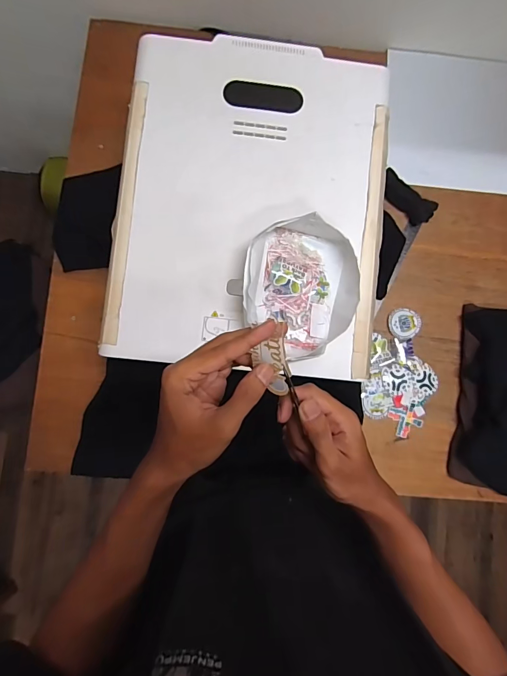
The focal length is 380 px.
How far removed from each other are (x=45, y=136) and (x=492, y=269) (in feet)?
6.370

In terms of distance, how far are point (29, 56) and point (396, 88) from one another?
162.6 cm

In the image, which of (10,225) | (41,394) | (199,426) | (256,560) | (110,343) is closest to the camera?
(199,426)

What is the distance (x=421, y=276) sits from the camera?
0.749 metres

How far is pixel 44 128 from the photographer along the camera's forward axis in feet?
5.802

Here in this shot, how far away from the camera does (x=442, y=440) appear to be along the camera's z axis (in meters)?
0.727

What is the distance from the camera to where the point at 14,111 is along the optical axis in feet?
5.565

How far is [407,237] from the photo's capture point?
29.51 inches

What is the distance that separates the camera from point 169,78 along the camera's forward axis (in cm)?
58.6

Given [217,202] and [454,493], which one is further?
[454,493]

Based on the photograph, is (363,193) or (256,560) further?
(363,193)

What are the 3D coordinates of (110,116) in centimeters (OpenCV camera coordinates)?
(-28.4, -44.0, 75.6)

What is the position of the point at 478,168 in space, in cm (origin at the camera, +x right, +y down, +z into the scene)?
(49.6, -37.3, 83.7)

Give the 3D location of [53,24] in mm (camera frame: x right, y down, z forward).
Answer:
(-840, -1316, 1596)

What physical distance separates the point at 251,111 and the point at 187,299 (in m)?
0.310

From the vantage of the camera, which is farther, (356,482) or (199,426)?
(356,482)

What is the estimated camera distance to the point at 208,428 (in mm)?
302

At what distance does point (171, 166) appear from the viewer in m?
0.573

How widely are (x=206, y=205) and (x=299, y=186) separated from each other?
5.76 inches

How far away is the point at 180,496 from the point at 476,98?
98.4 centimetres

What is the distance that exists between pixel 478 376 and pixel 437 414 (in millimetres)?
102

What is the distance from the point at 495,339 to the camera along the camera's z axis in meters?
0.691

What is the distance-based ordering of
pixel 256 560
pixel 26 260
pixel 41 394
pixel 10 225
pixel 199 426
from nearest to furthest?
1. pixel 199 426
2. pixel 256 560
3. pixel 41 394
4. pixel 26 260
5. pixel 10 225
